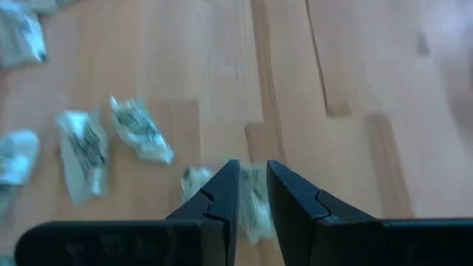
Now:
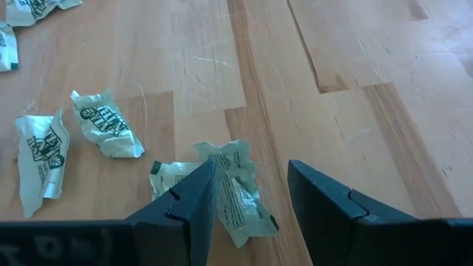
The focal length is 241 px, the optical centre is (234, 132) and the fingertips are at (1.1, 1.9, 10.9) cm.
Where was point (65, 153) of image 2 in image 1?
[104, 153]
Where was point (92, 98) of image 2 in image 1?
[129, 106]
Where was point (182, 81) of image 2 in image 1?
[206, 91]
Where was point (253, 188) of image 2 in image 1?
[265, 199]
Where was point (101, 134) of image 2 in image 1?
[137, 139]
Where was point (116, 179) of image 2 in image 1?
[150, 179]
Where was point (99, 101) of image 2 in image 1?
[134, 108]
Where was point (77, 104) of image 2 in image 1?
[115, 110]
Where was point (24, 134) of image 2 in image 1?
[66, 132]
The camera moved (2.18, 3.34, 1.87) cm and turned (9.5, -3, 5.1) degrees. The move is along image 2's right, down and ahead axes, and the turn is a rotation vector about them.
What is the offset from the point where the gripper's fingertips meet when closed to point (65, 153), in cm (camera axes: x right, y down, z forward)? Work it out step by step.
In image 1: (104, 153)
Lens distortion: small
With the camera's turn undone = (104, 153) rotated by (-9.5, 3, -5.1) degrees = (120, 204)
Shift in x = 120 - 65 = 55 px
Pixels from centre = 120 - 234 = -114 px
Depth = (focal length * move right - pixels from centre * move ahead) / shift = (241 * 2.18 - (-114) * 1.87) / 55 = (525.38 - (-213.18)) / 55 = 738.56 / 55 = 13.4 cm
Right of the camera = (x - centre x) * depth / focal length = (65 - 234) * 13.4 / 241 = -9.4 cm
Down from the camera = (y - centre y) * depth / focal length = (153 - 132) * 13.4 / 241 = 1.2 cm
From the fingertips = (right, down, depth) - fingertips = (-9.4, 1.2, 13.4) - (1.1, 1.9, 10.9) = (-10.5, -0.7, 2.5) cm
Between the fingers? no
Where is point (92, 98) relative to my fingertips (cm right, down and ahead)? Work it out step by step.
In image 1: (129, 106)
Lens distortion: small
With the camera's turn undone = (129, 106) rotated by (-9.5, 3, -5.1) degrees = (144, 155)
Shift in y = 155 - 98 = 57 px
Pixels from centre = 155 - 132 = 23 px
Depth = (focal length * move down - pixels from centre * move ahead) / shift = (241 * 3.34 - 23 * 1.87) / 57 = (804.94 - 43.01) / 57 = 761.93 / 57 = 13.4 cm
Right of the camera = (x - centre x) * depth / focal length = (92 - 234) * 13.4 / 241 = -7.9 cm
Down from the camera = (y - centre y) * depth / focal length = (98 - 132) * 13.4 / 241 = -1.9 cm
From the fingertips = (right, down, depth) - fingertips = (-7.9, -1.9, 13.4) - (1.1, 1.9, 10.9) = (-9.0, -3.8, 2.5) cm
Between the fingers? no
